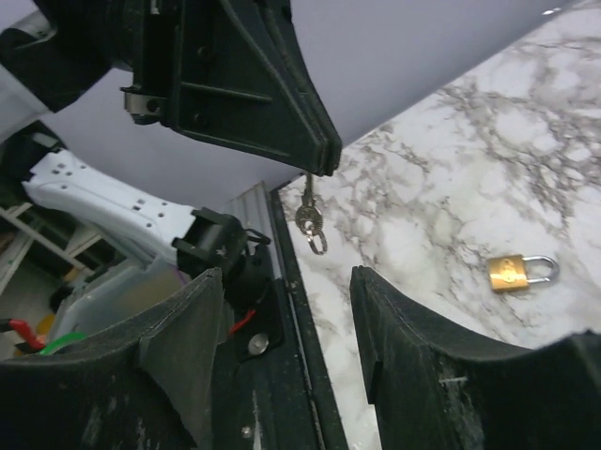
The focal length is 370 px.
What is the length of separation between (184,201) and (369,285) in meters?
0.688

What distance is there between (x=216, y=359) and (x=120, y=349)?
45.6cm

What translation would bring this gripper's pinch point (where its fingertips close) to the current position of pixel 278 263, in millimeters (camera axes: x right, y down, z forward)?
(-32, 36, 412)

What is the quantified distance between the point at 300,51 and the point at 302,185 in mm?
504

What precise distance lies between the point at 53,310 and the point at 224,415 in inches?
108.58

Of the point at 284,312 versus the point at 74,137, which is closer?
the point at 284,312

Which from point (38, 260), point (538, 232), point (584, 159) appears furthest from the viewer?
point (38, 260)

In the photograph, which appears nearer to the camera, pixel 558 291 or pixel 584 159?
pixel 558 291

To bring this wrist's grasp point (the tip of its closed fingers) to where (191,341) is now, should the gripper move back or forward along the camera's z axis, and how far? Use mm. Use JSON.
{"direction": "back", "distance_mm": 44}

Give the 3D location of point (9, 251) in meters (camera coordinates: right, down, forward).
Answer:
(-1.823, 0.149, 2.258)

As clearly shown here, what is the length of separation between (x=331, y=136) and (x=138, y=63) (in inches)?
3.94

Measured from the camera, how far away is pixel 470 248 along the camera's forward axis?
0.404 m

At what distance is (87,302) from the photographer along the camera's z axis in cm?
81.8

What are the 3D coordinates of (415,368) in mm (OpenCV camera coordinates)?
(21, 26, 67)

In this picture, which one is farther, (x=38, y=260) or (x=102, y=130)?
(x=38, y=260)

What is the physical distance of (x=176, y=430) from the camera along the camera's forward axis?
0.304 ft

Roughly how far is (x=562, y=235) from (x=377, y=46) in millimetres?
447

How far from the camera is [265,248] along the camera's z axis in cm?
58.8

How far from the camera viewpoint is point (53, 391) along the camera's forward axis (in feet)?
0.163

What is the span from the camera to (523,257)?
361mm

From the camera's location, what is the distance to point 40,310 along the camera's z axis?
2.485m

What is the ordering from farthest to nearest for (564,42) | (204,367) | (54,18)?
(564,42)
(54,18)
(204,367)

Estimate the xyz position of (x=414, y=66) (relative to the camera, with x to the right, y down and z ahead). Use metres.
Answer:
(0.204, -0.297, 0.670)

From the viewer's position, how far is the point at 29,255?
8.142 feet

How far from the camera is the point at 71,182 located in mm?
425

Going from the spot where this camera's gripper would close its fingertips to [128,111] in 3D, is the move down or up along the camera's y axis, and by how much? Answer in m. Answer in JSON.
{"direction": "up", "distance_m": 0.075}

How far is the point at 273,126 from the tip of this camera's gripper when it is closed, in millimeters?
64
